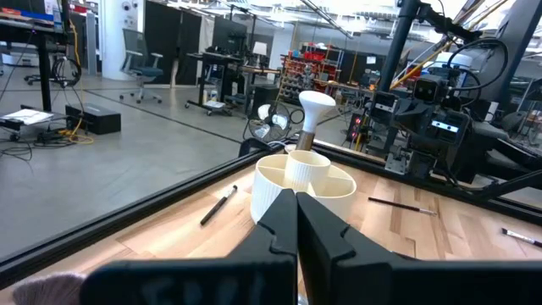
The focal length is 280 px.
Operator: The brush seen at <52, 289>: left or right of the hand?
Robot: Left
Operator: Report the distance the brush seen at <52, 289> lies ahead of the fingertips along the gripper's heading.
Robot: ~75mm
